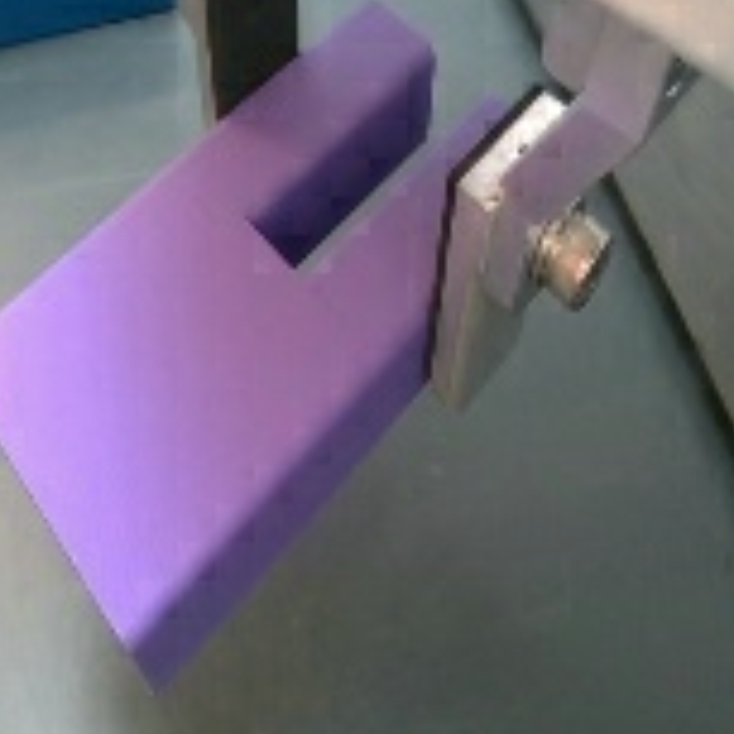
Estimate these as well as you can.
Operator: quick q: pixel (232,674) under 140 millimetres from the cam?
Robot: No
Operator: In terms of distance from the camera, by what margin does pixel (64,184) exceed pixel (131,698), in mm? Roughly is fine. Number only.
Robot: 76
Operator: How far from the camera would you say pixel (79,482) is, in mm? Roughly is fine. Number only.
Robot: 114
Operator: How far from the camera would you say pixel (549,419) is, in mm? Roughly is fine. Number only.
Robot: 224
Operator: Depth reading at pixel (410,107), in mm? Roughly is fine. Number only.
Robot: 163
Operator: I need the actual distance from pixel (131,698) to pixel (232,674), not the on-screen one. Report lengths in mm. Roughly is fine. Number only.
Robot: 24
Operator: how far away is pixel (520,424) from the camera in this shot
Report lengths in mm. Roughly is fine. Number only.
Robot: 223
